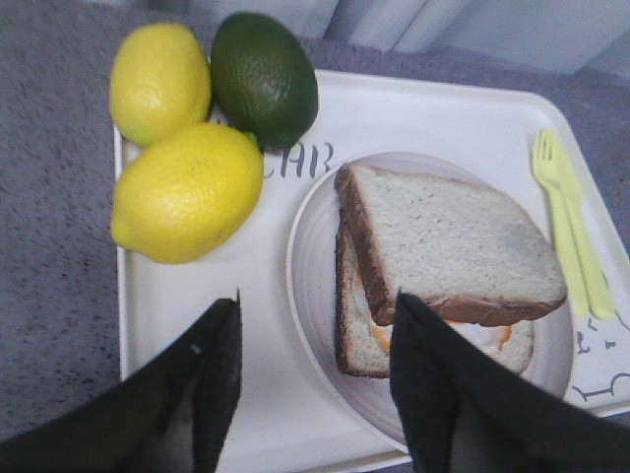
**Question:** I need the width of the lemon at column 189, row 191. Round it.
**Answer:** 3 inches.

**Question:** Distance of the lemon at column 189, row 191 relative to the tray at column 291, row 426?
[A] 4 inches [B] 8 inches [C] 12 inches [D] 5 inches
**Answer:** D

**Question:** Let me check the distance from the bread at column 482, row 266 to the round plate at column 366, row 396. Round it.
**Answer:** 4 inches.

